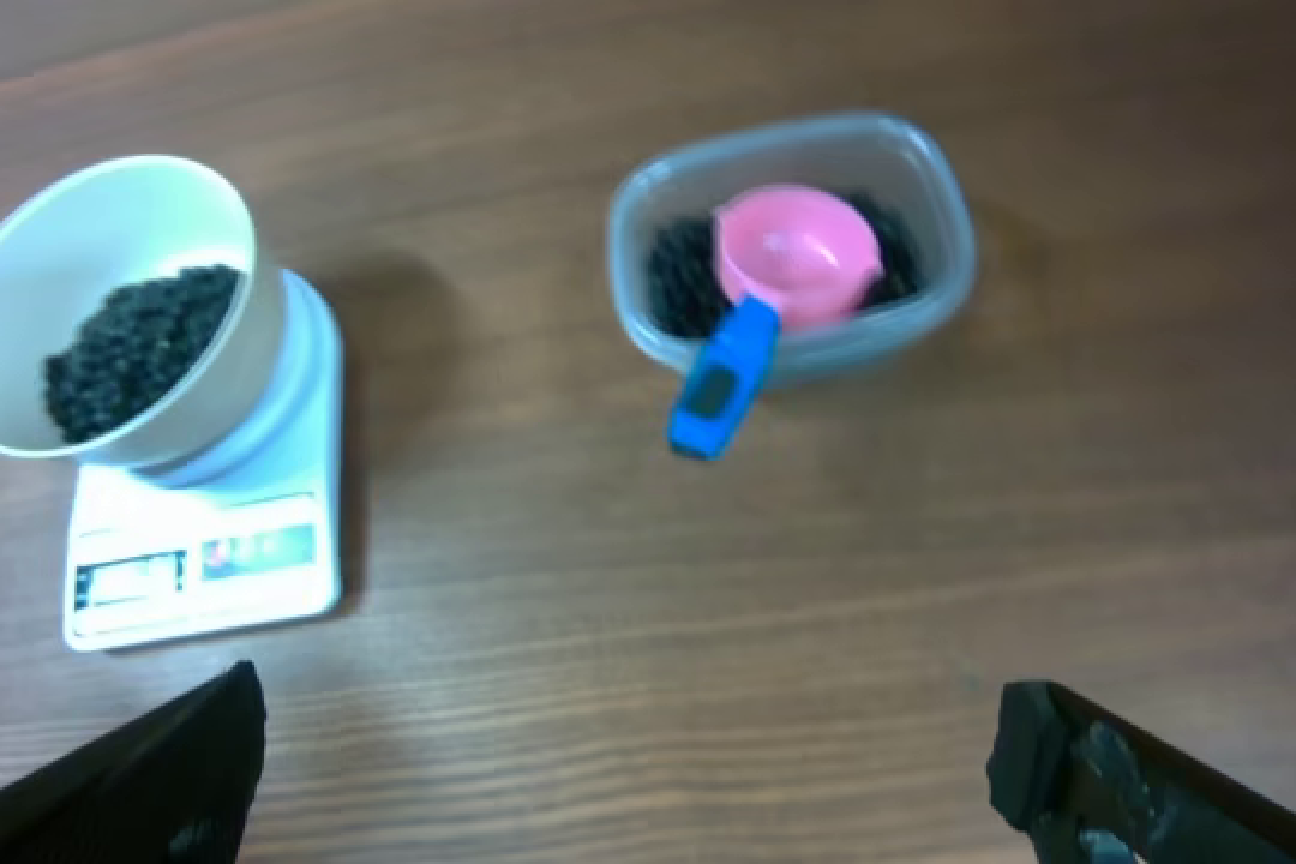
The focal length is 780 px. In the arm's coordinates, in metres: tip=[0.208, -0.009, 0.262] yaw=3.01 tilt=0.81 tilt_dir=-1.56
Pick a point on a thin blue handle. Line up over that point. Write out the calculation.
Thin blue handle: pixel (726, 380)
Going straight down, the gripper lands at: (731, 732)
Gap right in the image ≈ 0.006 m
Gap up in the image ≈ 0.132 m
Image right, in the arm's axes = (cos(yaw), sin(yaw)) = (cos(3.01), sin(3.01)) = (-0.991, 0.131)
Image up, in the arm's axes = (-sin(yaw), cos(yaw)) = (-0.131, -0.991)
Move = gap right * image right + gap up * image up = 0.006 * (-0.991, 0.131) + 0.132 * (-0.131, -0.991) = (-0.023, -0.130) m
Goal = tip + move = (0.208, -0.009) + (-0.023, -0.130) = (0.185, -0.139) m
Distance to move = sqrt((-0.023)^2 + (-0.130)^2) = 0.132 m
Already lined up (within 0.02 m)? 0.132 >= 0.02, so no
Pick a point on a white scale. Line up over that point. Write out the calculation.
White scale: pixel (202, 536)
Going straight down, the gripper lands at: (731, 732)
Gap right in the image ≈ -0.273 m
Gap up in the image ≈ 0.093 m
Image right, in the arm's axes = (cos(yaw), sin(yaw)) = (cos(3.01), sin(3.01)) = (-0.991, 0.131)
Image up, in the arm's axes = (-sin(yaw), cos(yaw)) = (-0.131, -0.991)
Move = gap right * image right + gap up * image up = -0.273 * (-0.991, 0.131) + 0.093 * (-0.131, -0.991) = (0.258, -0.128) m
Goal = tip + move = (0.208, -0.009) + (0.258, -0.128) = (0.466, -0.137) m
Distance to move = sqrt(0.258^2 + (-0.128)^2) = 0.288 m
Already lined up (within 0.02 m)? 0.288 >= 0.02, so no
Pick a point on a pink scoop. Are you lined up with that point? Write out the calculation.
Pink scoop: pixel (800, 255)
Going straight down, the gripper lands at: (731, 732)
Gap right in the image ≈ 0.043 m
Gap up in the image ≈ 0.219 m
Image right, in the arm's axes = (cos(yaw), sin(yaw)) = (cos(3.01), sin(3.01)) = (-0.991, 0.131)
Image up, in the arm's axes = (-sin(yaw), cos(yaw)) = (-0.131, -0.991)
Move = gap right * image right + gap up * image up = 0.043 * (-0.991, 0.131) + 0.219 * (-0.131, -0.991) = (-0.071, -0.211) m
Goal = tip + move = (0.208, -0.009) + (-0.071, -0.211) = (0.137, -0.220) m
Distance to move = sqrt((-0.071)^2 + (-0.211)^2) = 0.223 m
Lined up (within 0.02 m)? 0.223 >= 0.02, so no
